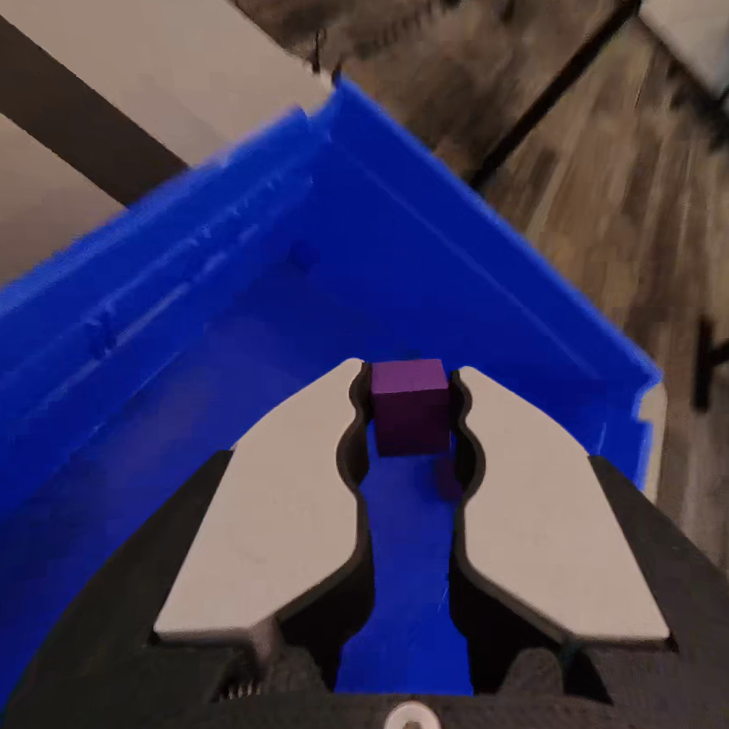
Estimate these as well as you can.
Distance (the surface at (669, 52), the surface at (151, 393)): 4.60 m
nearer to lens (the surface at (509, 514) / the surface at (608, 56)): the surface at (509, 514)
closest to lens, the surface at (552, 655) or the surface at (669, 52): the surface at (552, 655)
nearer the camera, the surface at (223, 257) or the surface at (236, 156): the surface at (236, 156)
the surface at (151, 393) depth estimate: 0.23 m
